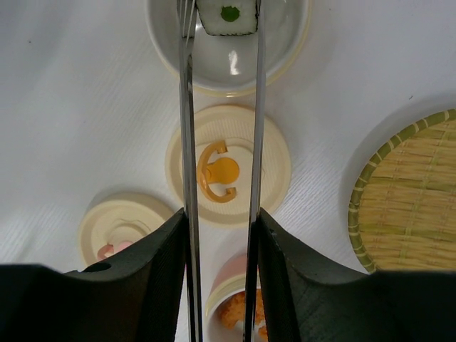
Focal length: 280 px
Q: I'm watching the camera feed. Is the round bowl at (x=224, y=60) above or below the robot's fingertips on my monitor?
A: above
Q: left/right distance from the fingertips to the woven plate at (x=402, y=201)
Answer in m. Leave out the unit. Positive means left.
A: -0.160
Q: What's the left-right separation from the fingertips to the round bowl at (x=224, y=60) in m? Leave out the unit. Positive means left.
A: -0.001
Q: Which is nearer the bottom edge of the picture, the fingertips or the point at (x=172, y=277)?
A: the point at (x=172, y=277)
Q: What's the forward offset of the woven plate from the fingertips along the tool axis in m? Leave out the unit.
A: 0.059
